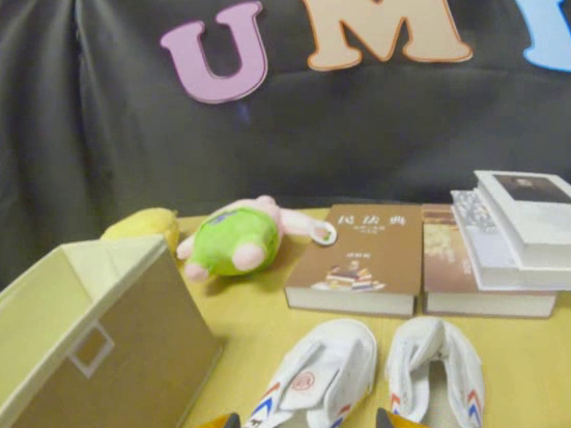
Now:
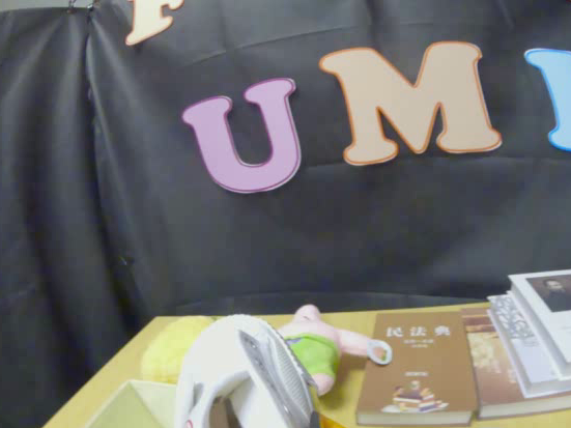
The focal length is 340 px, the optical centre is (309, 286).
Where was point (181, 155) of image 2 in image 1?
[159, 76]
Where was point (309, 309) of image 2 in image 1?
[264, 198]
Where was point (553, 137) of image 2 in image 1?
[529, 54]
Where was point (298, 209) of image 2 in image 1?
[267, 116]
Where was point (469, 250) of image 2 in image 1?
[442, 157]
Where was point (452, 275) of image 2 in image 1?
[424, 181]
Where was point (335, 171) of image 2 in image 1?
[301, 78]
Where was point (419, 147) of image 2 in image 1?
[384, 55]
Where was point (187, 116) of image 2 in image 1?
[164, 41]
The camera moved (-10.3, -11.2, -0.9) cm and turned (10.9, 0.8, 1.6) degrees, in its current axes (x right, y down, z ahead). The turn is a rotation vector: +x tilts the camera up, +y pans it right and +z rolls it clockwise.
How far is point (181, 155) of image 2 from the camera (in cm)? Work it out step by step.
In image 1: (159, 76)
Lens distortion: too large to triangulate
Depth by eye ≈ 82.0 cm
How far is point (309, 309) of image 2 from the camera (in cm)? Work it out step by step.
In image 1: (264, 198)
Lens distortion: too large to triangulate
Depth by eye ≈ 70.1 cm
